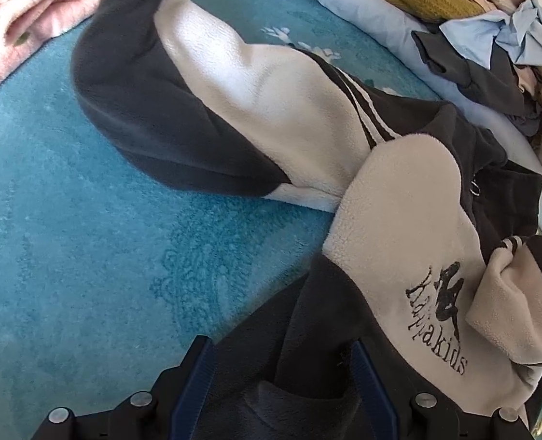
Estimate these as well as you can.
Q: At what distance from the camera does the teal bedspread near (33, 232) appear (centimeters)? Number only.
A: 14.5
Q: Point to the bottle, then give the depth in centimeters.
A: No bottle in this image
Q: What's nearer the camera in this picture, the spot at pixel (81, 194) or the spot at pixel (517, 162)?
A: spot at pixel (81, 194)
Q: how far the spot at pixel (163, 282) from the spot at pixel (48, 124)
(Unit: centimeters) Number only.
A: 15.4
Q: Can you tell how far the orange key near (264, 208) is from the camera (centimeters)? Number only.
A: Orange key not visible
